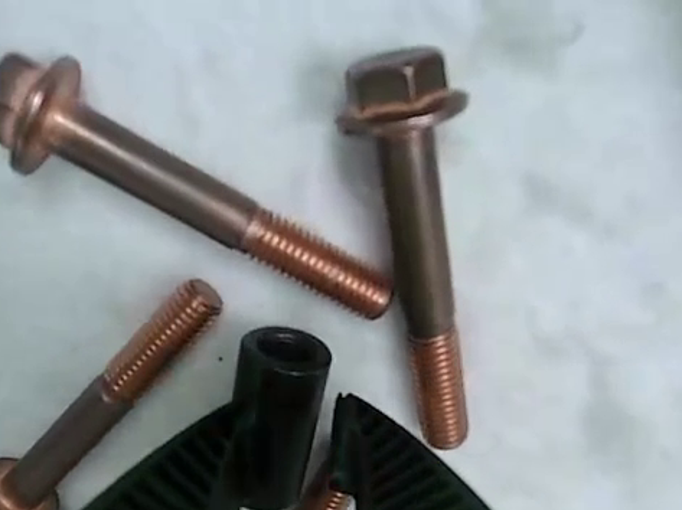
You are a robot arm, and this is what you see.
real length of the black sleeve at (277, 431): 3.7 cm
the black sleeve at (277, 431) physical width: 1.4 cm
